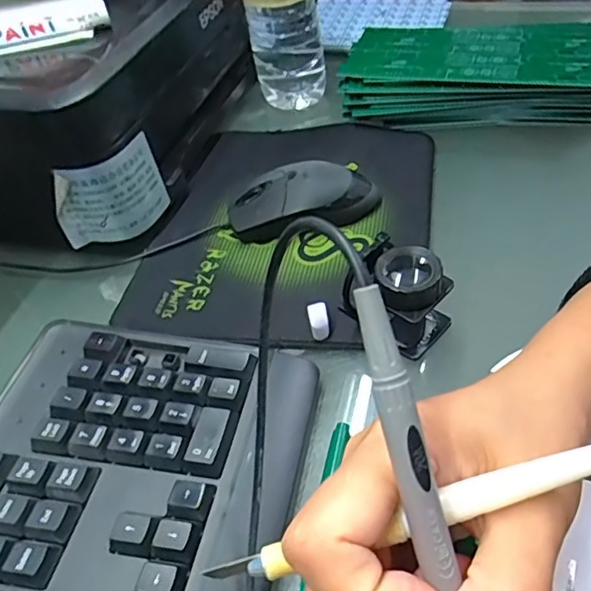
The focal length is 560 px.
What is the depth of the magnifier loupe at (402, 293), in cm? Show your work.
Endpoints: (362, 258), (451, 324)
Physical span ~ 6.6 cm
Span in the image = sqrt((451 - 362)**2 + (324 - 258)**2) = 111 px
Depth = focal length * physical span / span in the image = 560 * 6.6 / 111 = 33.3 cm
